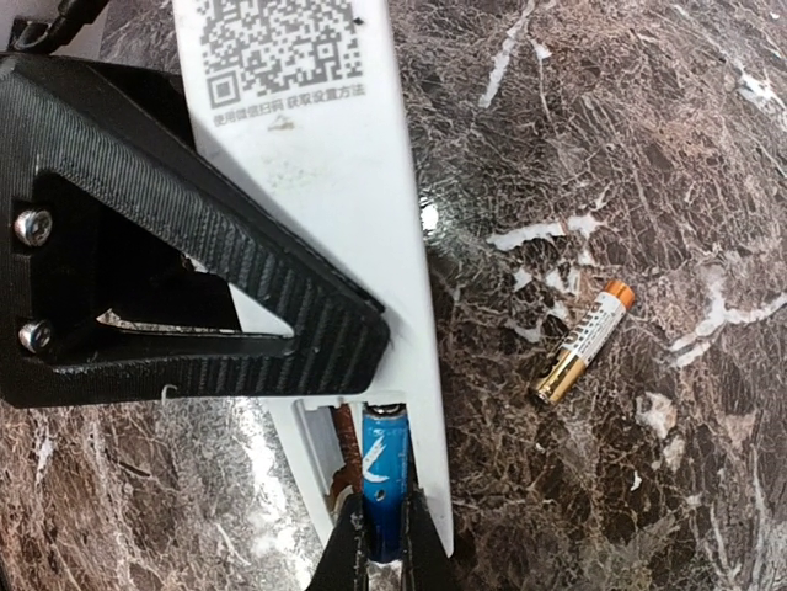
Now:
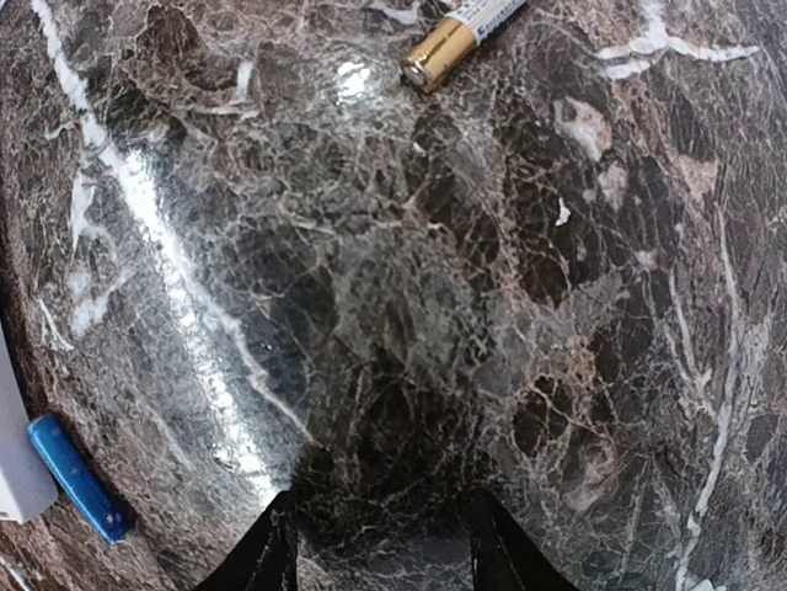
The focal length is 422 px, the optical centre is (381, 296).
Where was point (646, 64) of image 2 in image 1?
[707, 345]
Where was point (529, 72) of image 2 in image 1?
[620, 375]
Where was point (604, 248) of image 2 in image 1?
[663, 499]
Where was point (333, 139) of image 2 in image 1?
[479, 441]
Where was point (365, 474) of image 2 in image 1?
out of view
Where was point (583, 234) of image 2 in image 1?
[649, 493]
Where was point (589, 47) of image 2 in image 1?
[665, 342]
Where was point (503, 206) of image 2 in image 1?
[595, 482]
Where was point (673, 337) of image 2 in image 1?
[711, 549]
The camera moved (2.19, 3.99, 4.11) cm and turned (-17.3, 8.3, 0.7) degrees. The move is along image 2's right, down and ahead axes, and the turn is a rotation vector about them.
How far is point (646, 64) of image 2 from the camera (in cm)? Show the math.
Match in image 1: (707, 345)
Lens distortion: too large to triangulate
Depth ≈ 8.4 cm
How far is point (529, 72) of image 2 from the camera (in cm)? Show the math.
Match in image 1: (620, 375)
Lens distortion: too large to triangulate
Depth ≈ 8.6 cm
